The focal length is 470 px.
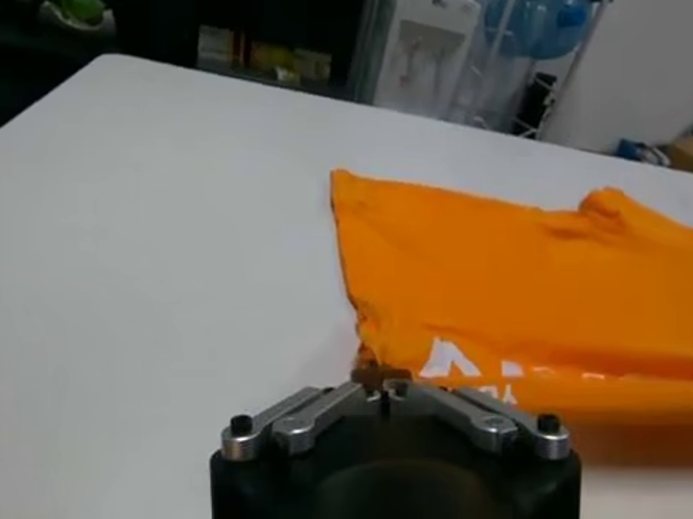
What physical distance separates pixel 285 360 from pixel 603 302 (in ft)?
0.924

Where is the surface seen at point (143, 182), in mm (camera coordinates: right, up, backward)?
(-173, 65, -398)

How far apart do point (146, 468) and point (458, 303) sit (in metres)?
0.233

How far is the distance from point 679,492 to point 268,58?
185.9 cm

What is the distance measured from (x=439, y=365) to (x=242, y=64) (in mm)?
1780

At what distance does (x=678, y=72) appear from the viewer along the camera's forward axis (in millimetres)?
2099

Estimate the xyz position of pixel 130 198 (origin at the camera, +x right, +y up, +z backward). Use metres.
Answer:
(-0.173, 0.049, -0.375)

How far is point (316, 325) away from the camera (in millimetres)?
309

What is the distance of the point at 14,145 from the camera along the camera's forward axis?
15.61 inches

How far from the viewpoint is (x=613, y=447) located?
0.891 ft

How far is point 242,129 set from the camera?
528mm

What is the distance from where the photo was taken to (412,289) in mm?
353

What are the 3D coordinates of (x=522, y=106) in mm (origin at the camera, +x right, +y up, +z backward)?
(779, 674, -2045)

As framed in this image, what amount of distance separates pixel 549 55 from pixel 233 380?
1730mm

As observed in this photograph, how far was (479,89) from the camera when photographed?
205.6 cm

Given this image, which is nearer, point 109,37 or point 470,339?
point 470,339

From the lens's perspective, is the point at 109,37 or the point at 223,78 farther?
the point at 109,37

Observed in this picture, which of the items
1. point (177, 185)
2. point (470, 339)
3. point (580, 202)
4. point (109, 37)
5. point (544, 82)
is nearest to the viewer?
point (470, 339)

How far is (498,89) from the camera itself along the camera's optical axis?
6.762 ft

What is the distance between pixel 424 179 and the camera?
525 millimetres

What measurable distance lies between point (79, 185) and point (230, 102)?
10.10 inches

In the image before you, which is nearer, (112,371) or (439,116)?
(112,371)

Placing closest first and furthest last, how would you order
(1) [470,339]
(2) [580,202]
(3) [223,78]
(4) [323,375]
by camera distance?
(4) [323,375], (1) [470,339], (2) [580,202], (3) [223,78]
